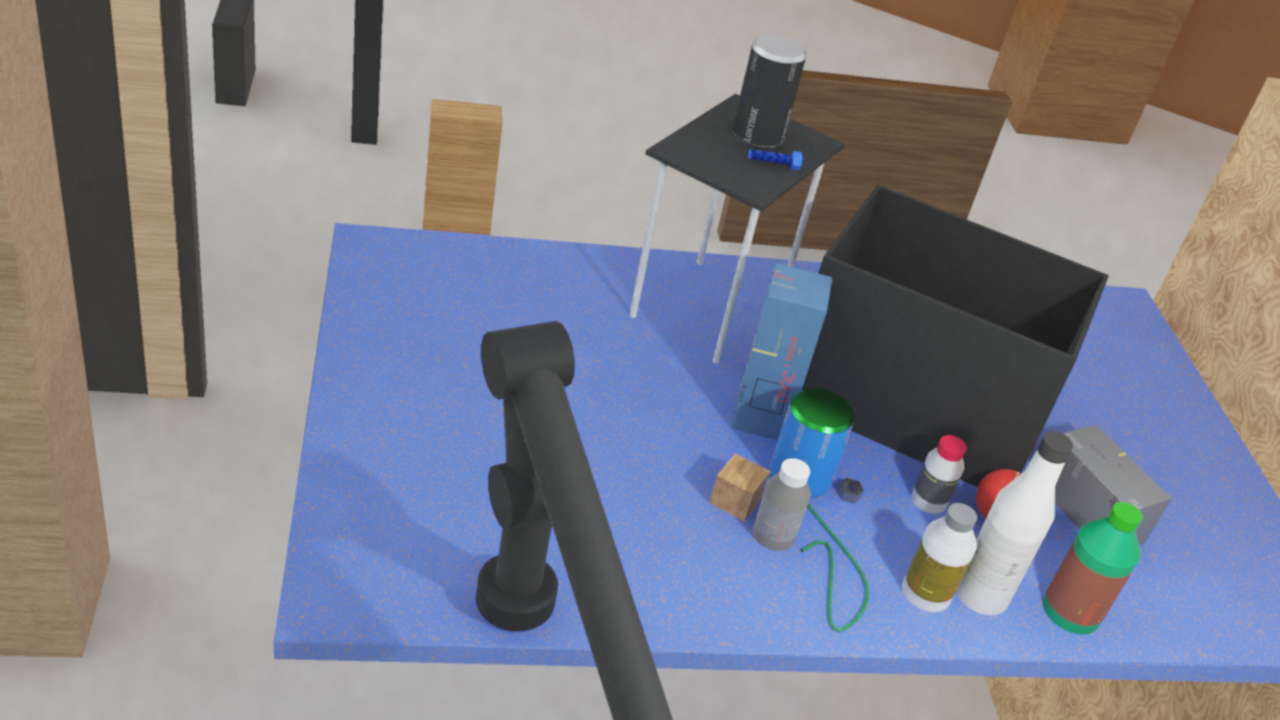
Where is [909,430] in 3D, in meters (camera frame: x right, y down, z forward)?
(0.324, 0.085, 1.580)

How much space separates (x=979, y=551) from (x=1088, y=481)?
0.709 ft

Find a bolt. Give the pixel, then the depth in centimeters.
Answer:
(778, 158), 157.1 centimeters

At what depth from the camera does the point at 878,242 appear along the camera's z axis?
1.691m

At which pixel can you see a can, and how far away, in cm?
[769,90], 155.3 cm

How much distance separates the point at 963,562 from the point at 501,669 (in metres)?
1.182

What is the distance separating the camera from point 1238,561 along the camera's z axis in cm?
155.4

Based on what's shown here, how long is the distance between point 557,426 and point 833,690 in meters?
1.458

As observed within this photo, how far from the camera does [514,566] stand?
126.3 centimetres

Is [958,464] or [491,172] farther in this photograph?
[491,172]

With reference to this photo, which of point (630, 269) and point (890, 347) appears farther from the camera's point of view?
point (630, 269)

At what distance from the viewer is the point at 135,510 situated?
97.54 inches

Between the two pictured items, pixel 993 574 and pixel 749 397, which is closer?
pixel 993 574

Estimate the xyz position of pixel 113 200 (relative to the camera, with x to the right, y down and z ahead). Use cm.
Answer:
(-96.4, -29.2, 241.0)

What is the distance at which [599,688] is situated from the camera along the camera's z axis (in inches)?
92.12

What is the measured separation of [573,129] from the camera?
3.831 meters

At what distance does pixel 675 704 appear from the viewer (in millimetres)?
2340

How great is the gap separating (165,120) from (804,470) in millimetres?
1459

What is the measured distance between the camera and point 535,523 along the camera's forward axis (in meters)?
1.225
